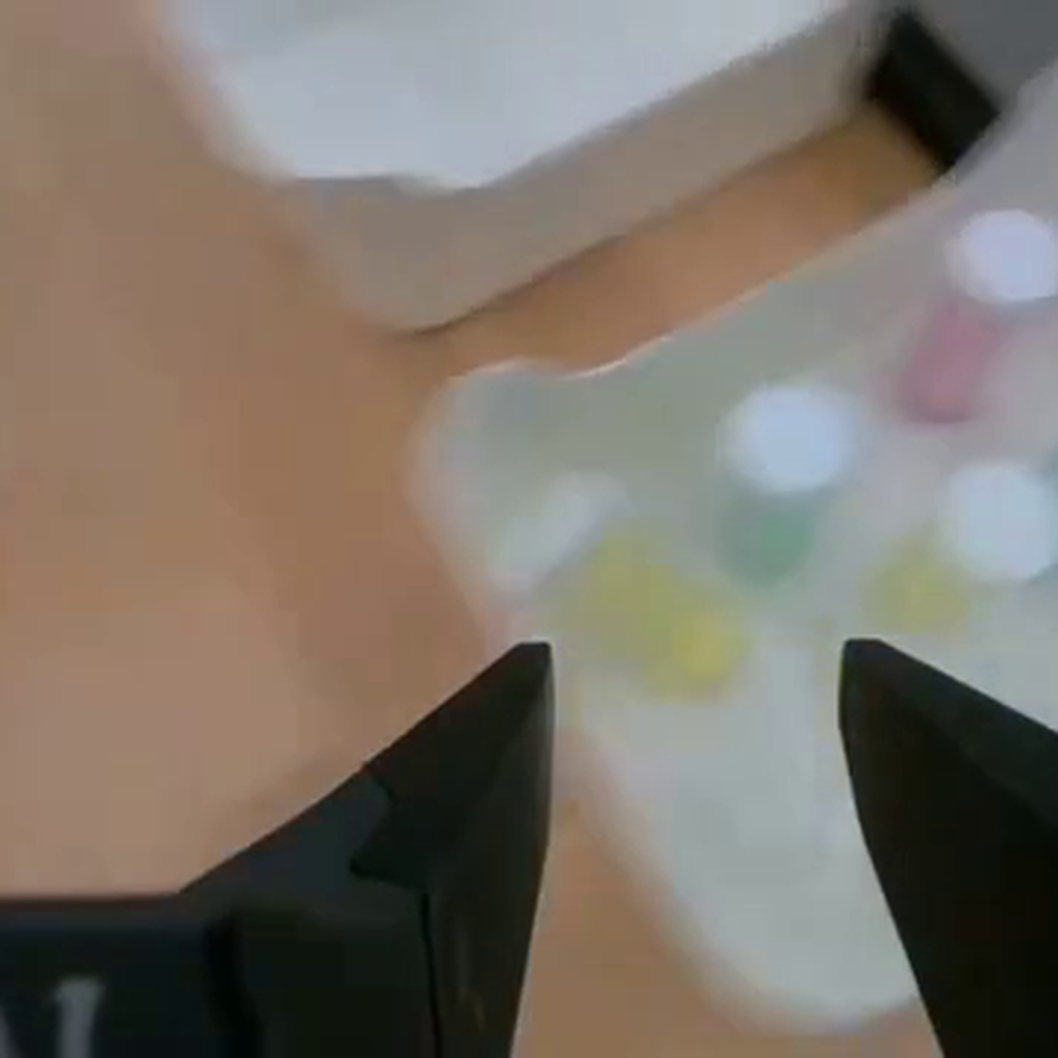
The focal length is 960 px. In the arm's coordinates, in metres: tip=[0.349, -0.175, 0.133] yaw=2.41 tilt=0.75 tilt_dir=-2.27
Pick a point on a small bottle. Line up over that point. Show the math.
Small bottle: pixel (1015, 260)
Spot straight below the gripper: (680, 815)
Offset right in the image ≈ 0.076 m
Offset up in the image ≈ 0.114 m
Image right, in the arm's axes = (cos(yaw), sin(yaw)) = (cos(2.41), sin(2.41)) = (-0.744, 0.668)
Image up, in the arm's axes = (-sin(yaw), cos(yaw)) = (-0.668, -0.744)
Move = offset right * image right + offset up * image up = 0.076 * (-0.744, 0.668) + 0.114 * (-0.668, -0.744) = (-0.133, -0.034) m
New position = tip + move = (0.349, -0.175) + (-0.133, -0.034) = (0.216, -0.209) m
Length of the move = sqrt((-0.133)^2 + (-0.034)^2) = 0.137 m
Lined up to begin with (within 0.02 m)? 0.137 >= 0.02, so no
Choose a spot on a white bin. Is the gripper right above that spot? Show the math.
White bin: pixel (480, 130)
Spot straight below the gripper: (680, 815)
Offset right in the image ≈ -0.059 m
Offset up in the image ≈ 0.209 m
Image right, in the arm's axes = (cos(yaw), sin(yaw)) = (cos(2.41), sin(2.41)) = (-0.744, 0.668)
Image up, in the arm's axes = (-sin(yaw), cos(yaw)) = (-0.668, -0.744)
Move = offset right * image right + offset up * image up = -0.059 * (-0.744, 0.668) + 0.209 * (-0.668, -0.744) = (-0.096, -0.195) m
New position = tip + move = (0.349, -0.175) + (-0.096, -0.195) = (0.253, -0.370) m
Length of the move = sqrt((-0.096)^2 + (-0.195)^2) = 0.217 m
Lined up (within 0.02 m)? 0.217 >= 0.02, so no
